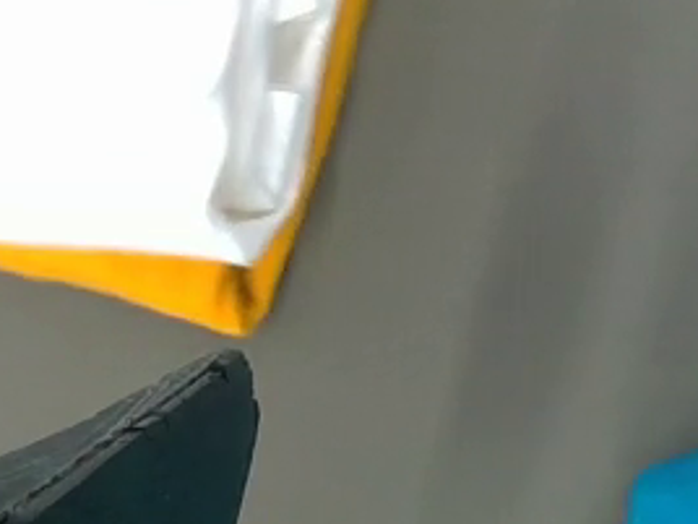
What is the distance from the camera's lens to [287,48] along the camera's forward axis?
248mm

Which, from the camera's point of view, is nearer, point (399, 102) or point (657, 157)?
point (657, 157)

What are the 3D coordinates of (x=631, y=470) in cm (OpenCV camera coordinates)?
(6.5, 4.8, 22.7)

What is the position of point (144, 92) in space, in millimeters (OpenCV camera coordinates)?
(-44, -38, 236)

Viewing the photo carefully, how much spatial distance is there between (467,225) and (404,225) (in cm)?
1.7

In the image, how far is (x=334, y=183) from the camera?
0.271 metres

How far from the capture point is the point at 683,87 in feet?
0.764

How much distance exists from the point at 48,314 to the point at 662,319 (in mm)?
173

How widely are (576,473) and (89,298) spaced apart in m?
0.145

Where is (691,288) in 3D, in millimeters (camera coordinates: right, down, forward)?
(79, 6, 226)

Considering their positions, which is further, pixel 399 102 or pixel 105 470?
pixel 399 102

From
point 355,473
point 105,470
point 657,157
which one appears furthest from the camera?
point 355,473

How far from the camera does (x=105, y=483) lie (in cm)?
10.7

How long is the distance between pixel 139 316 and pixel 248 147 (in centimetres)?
7.4

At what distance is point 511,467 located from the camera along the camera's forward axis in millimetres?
240

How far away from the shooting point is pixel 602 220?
237mm

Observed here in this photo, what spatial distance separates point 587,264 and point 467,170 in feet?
0.129

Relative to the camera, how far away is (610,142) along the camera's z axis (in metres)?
0.239

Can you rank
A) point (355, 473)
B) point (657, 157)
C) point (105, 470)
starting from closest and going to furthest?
point (105, 470) → point (657, 157) → point (355, 473)

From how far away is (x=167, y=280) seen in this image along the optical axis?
260 mm

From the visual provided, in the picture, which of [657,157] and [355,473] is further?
[355,473]

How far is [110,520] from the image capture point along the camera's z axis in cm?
10.8

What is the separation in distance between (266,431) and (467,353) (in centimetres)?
5.8
